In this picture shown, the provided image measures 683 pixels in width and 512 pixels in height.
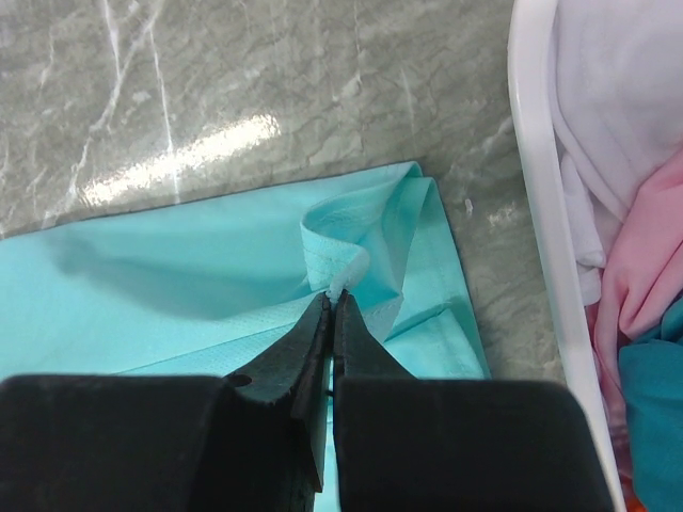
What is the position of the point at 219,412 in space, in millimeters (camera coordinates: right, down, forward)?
(-11, 13, 34)

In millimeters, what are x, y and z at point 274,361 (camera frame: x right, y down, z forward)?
(-15, 22, 86)

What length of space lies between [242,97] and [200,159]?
39 mm

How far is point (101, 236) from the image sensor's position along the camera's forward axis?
231 mm

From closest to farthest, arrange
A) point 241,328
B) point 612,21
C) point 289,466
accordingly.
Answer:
1. point 289,466
2. point 612,21
3. point 241,328

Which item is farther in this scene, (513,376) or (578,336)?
(513,376)

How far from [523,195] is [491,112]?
0.147 feet

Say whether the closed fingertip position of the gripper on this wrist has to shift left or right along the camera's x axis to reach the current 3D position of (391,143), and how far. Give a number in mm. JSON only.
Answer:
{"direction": "right", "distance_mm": 26}

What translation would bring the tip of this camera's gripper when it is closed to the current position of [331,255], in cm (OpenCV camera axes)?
(-0.2, -1.8, 2.5)

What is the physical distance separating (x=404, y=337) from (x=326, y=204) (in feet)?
0.28

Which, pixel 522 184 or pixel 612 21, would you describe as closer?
pixel 612 21

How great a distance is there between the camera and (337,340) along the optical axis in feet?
0.33

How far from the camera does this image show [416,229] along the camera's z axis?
21.9 cm

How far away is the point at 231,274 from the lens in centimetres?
23.2

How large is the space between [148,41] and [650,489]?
0.958ft

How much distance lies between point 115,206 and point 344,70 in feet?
0.47

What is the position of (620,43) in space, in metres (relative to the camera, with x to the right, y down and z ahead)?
(0.090, -0.070, 0.137)

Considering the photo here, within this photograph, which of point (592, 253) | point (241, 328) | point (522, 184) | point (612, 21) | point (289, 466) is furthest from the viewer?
point (241, 328)

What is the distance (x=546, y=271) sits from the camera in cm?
13.6

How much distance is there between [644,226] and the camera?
16.8 centimetres

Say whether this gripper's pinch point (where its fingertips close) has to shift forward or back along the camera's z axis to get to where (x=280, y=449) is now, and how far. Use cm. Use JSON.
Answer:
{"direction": "back", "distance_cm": 9.5}

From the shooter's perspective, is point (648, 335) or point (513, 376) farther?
point (513, 376)

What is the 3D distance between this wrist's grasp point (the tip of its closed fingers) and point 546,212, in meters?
0.08

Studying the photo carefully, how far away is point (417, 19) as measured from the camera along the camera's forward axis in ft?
0.63

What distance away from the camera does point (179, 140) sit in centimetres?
21.4

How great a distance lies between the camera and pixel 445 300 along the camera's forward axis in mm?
231
